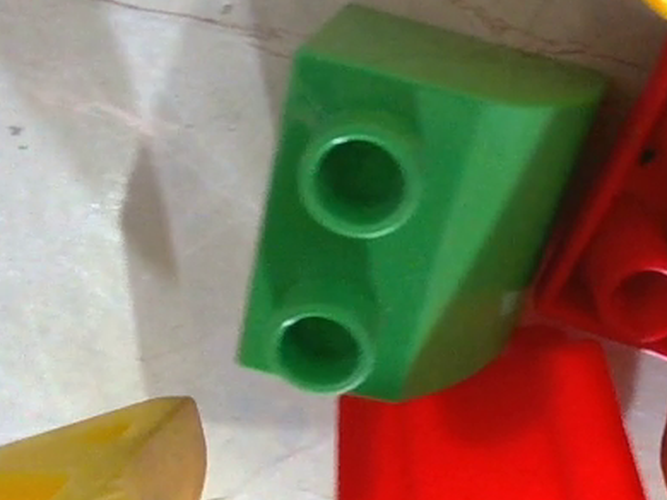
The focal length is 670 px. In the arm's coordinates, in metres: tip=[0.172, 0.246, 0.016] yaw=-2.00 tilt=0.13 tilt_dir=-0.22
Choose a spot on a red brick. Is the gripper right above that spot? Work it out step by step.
Red brick: pixel (489, 485)
Spot straight below the gripper: (432, 432)
Gap right in the image ≈ 0.007 m
Gap up in the image ≈ 0.006 m, ignoring height (the point only appears below the landing spot because of the viewpoint)
Image right, in the arm's axes = (cos(yaw), sin(yaw)) = (cos(-2.00), sin(-2.00)) = (-0.416, -0.909)
Image up, in the arm's axes = (-sin(yaw), cos(yaw)) = (0.909, -0.416)
Move = gap right · image right + gap up · image up = 0.007 · (-0.416, -0.909) + 0.006 · (0.909, -0.416) = (0.003, -0.009) m
Goal = tip + move = (0.172, 0.246) + (0.003, -0.009) = (0.175, 0.237) m
Distance to move = √(0.003² + (-0.009)²) = 0.009 m
Lined up (within 0.02 m)? 0.009 < 0.02, so yes
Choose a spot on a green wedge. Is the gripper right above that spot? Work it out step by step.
Green wedge: pixel (413, 211)
Spot straight below the gripper: (432, 432)
Gap right in the image ≈ 0.000 m
Gap up in the image ≈ 0.044 m
Image right, in the arm's axes = (cos(yaw), sin(yaw)) = (cos(-2.00), sin(-2.00)) = (-0.416, -0.909)
Image up, in the arm's axes = (-sin(yaw), cos(yaw)) = (0.909, -0.416)
Move = gap right · image right + gap up · image up = 0.000 · (-0.416, -0.909) + 0.044 · (0.909, -0.416) = (0.040, -0.018) m
Goal = tip + move = (0.172, 0.246) + (0.040, -0.018) = (0.212, 0.228) m
Distance to move = √(0.040² + (-0.018)²) = 0.044 m
Lined up (within 0.02 m)? 0.044 ≥ 0.02, so no
